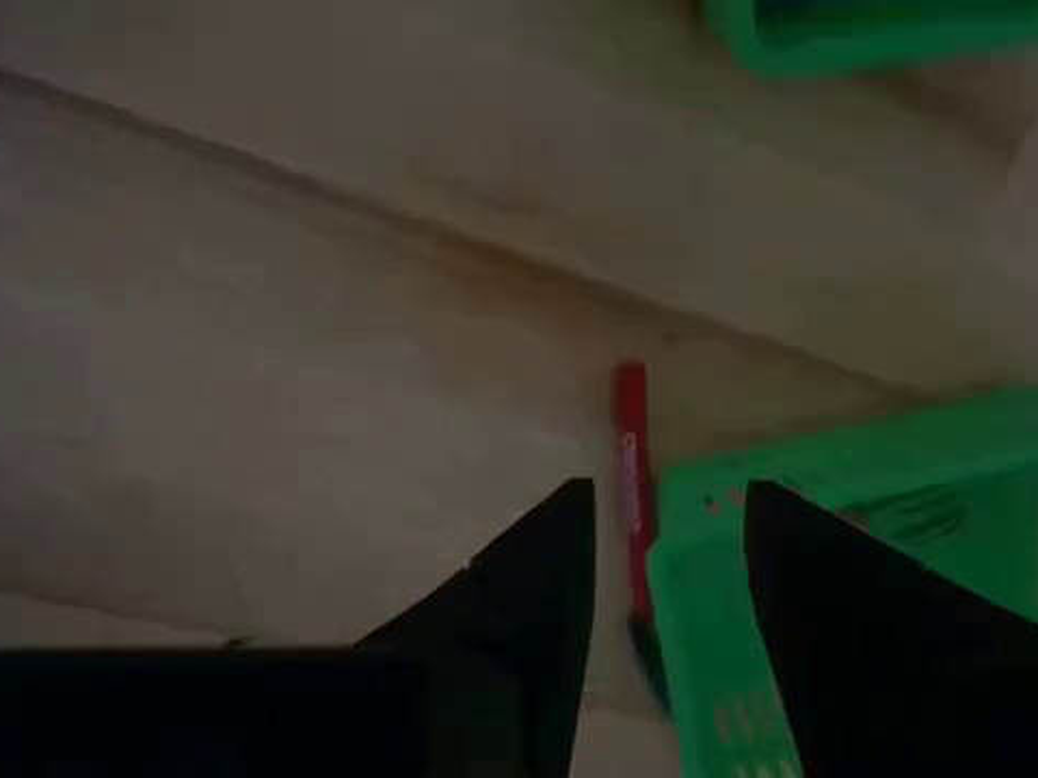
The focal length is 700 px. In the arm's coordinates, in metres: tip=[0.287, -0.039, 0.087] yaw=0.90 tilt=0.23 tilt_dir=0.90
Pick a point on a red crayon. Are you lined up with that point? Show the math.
Red crayon: pixel (628, 441)
Where the gripper would land: (571, 346)
Gap right in the image: about 0.016 m
Gap up in the image: about -0.030 m
Image right, in the arm's axes = (cos(yaw), sin(yaw)) = (cos(0.90), sin(0.90)) = (0.622, 0.783)
Image up, in the arm's axes = (-sin(yaw), cos(yaw)) = (-0.783, 0.622)
Move = gap right * image right + gap up * image up = 0.016 * (0.622, 0.783) + (-0.030) * (-0.783, 0.622) = (0.033, -0.006) m
New position = tip + move = (0.287, -0.039) + (0.033, -0.006) = (0.320, -0.045) m
Length of the move = sqrt(0.033^2 + (-0.006)^2) = 0.034 m
Lined up (within 0.02 m)? 0.034 >= 0.02, so no
